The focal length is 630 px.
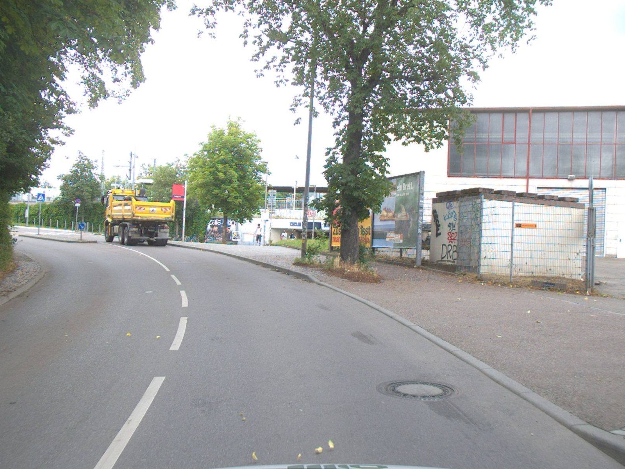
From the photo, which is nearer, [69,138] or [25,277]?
[25,277]

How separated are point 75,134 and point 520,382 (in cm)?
1876

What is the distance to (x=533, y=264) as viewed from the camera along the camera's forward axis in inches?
831

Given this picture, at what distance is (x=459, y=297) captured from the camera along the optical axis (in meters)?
14.0

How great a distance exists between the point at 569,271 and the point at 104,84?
19742 mm

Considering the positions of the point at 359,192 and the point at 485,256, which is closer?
the point at 359,192

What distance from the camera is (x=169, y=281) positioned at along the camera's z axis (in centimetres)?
1778

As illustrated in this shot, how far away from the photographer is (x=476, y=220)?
20694mm

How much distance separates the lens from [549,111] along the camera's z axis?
39850mm

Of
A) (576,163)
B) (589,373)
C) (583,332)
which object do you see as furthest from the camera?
(576,163)

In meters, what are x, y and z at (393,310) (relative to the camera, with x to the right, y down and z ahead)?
(1.48, 1.34, 11.62)

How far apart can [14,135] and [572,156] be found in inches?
1350

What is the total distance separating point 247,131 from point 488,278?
4206 centimetres

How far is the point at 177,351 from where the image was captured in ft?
26.4

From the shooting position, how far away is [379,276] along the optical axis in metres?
18.5

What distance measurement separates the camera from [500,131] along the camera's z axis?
40673 millimetres

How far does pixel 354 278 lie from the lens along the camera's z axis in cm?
1802

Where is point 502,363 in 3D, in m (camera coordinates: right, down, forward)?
(2.17, 1.41, 7.27)

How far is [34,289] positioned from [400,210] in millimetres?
13274

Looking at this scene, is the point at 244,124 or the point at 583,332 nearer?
the point at 583,332

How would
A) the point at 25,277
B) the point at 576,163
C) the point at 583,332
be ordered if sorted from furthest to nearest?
the point at 576,163 > the point at 25,277 > the point at 583,332

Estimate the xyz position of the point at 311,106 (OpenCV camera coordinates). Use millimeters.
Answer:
(-44, -4176, 21516)

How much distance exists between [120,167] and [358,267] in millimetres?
35476
